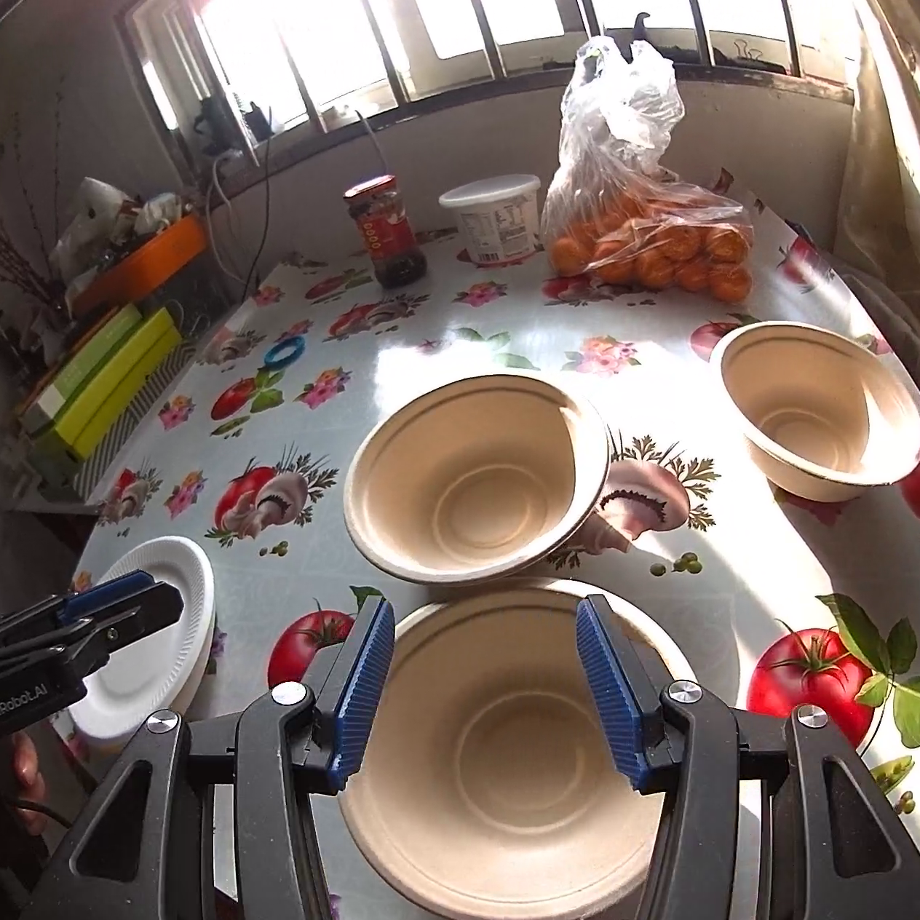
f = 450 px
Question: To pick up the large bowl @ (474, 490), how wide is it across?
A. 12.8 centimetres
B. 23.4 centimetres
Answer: A

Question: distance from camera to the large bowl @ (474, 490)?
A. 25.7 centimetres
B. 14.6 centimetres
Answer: A

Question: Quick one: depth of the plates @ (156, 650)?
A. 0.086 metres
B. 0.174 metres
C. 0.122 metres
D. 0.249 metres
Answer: D

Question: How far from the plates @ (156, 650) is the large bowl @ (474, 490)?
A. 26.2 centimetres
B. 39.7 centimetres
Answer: A

